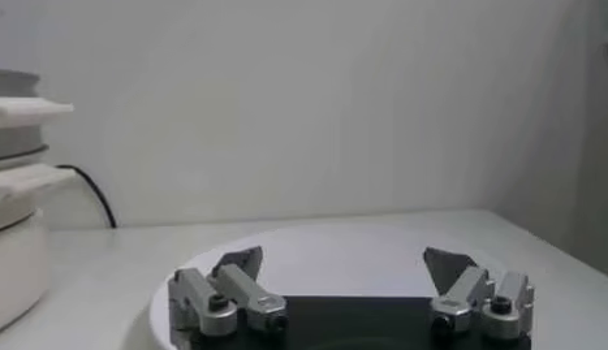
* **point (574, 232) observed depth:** 726 mm
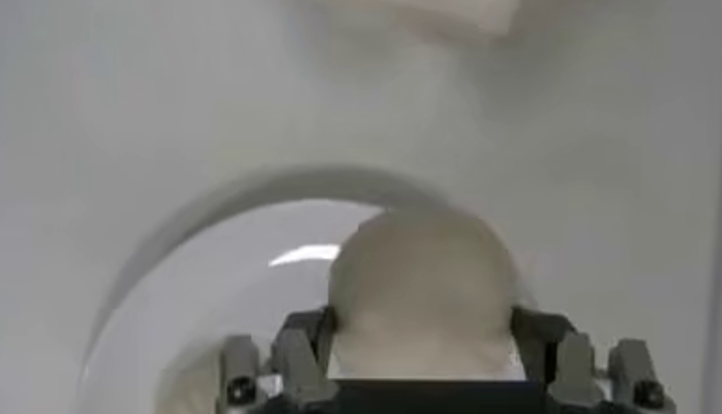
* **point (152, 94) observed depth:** 445 mm
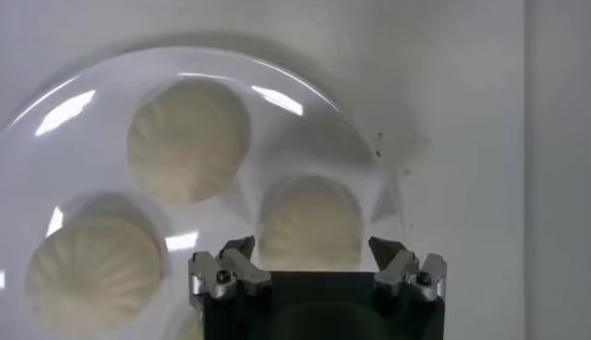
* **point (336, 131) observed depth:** 241 mm
